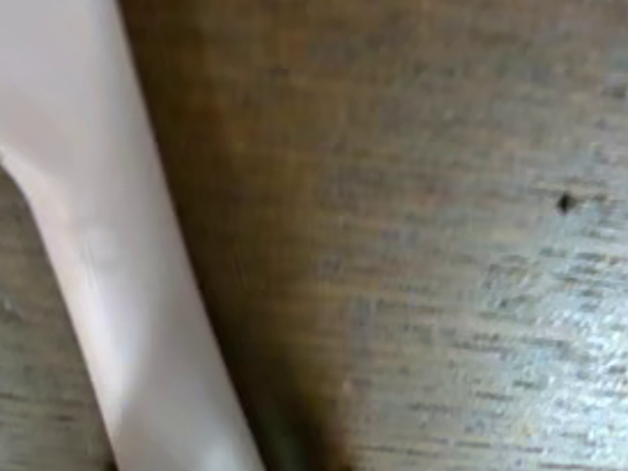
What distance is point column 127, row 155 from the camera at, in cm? About 6.4 centimetres
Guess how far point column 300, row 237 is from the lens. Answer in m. About 0.075 metres
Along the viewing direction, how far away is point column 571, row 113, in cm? About 7.0 centimetres
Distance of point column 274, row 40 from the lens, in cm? About 6.4 centimetres
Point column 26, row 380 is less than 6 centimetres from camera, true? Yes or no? No
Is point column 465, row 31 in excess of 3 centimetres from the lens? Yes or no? Yes
